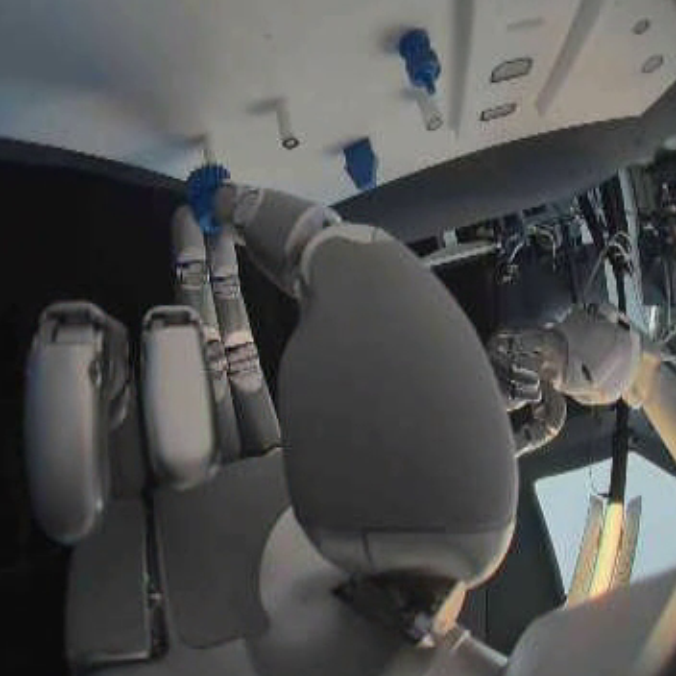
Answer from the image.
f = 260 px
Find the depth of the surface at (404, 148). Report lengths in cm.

roughly 16.9 cm

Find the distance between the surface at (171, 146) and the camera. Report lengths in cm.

roughly 9.4 cm

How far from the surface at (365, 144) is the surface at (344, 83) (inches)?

roughly 2.0 in

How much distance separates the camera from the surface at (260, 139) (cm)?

roughly 11.7 cm

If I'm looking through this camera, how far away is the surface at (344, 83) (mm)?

roughly 95 mm

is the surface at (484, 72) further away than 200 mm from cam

no

